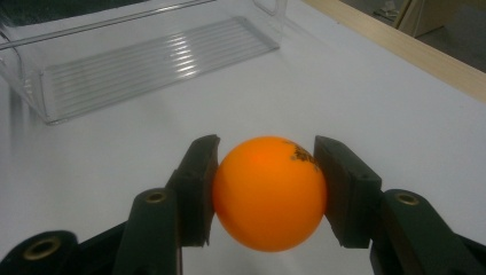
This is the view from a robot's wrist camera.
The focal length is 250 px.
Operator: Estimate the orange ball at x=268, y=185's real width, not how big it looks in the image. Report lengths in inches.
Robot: Approximately 1.3 inches
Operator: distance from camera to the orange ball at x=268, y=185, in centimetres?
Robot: Approximately 6.4 centimetres
